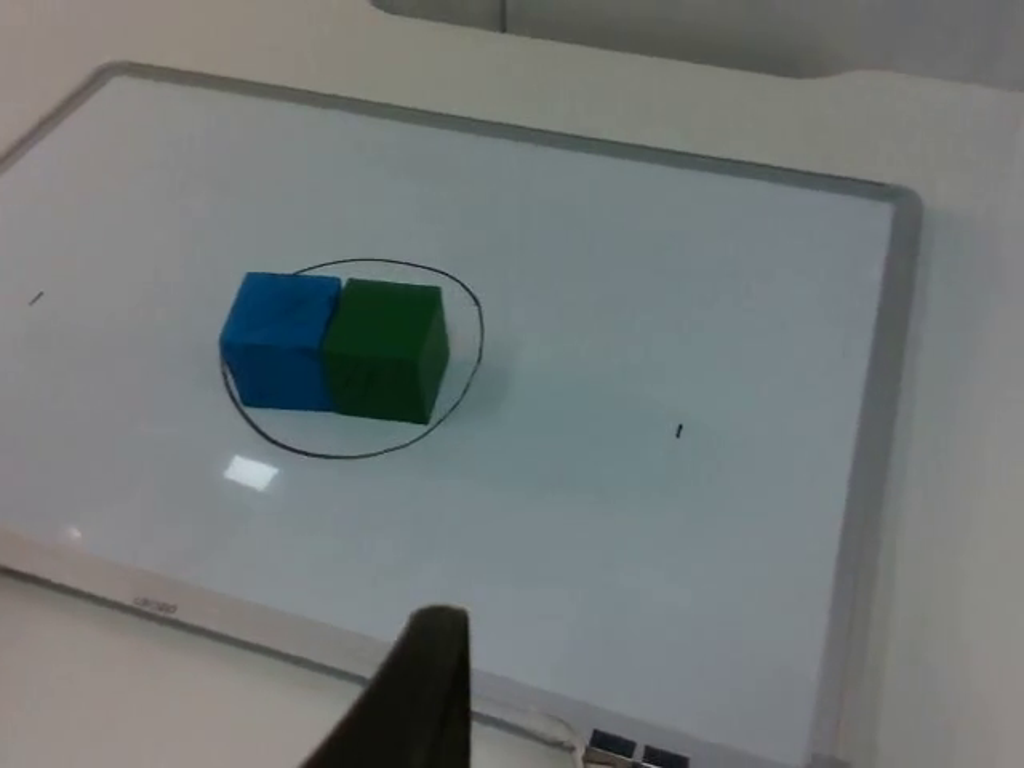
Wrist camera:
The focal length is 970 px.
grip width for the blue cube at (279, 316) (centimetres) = 4.8
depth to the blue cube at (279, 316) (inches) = 18.6
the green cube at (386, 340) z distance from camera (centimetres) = 46.1
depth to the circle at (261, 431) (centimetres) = 49.5
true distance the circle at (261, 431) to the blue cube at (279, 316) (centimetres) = 6.2
